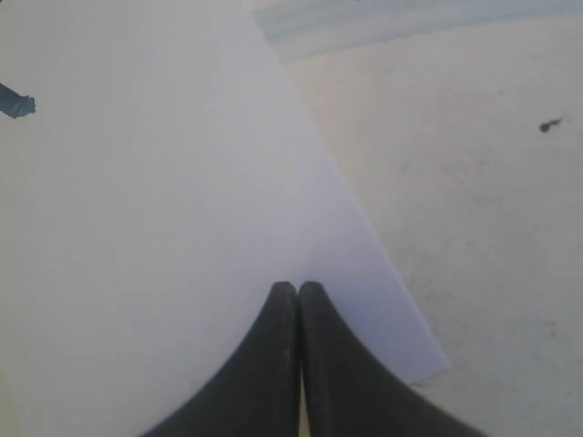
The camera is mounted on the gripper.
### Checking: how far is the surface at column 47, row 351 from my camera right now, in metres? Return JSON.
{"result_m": 0.189}

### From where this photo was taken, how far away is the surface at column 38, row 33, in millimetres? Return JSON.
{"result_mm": 186}

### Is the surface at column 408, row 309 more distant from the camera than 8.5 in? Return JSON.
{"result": false}

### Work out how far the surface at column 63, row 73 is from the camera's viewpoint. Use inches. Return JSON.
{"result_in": 7.0}

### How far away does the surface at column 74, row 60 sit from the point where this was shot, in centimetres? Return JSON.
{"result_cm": 17.4}

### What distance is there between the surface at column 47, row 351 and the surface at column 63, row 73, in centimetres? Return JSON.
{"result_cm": 11.4}

